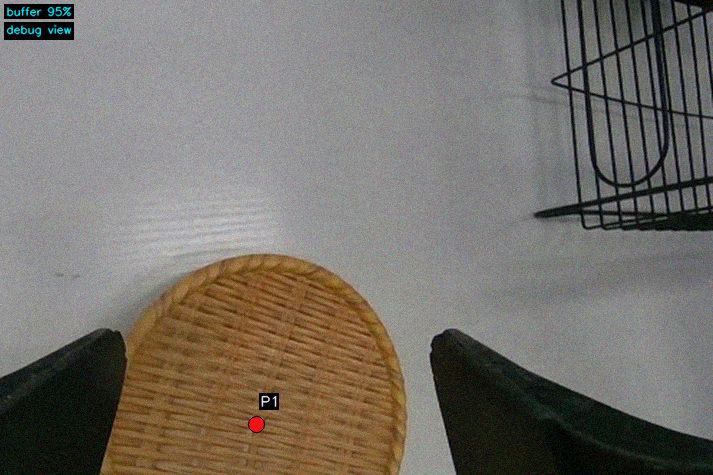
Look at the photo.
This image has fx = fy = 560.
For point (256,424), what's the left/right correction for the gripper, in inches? left: 0.6 inches
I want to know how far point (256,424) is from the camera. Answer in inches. approx. 11.4 inches
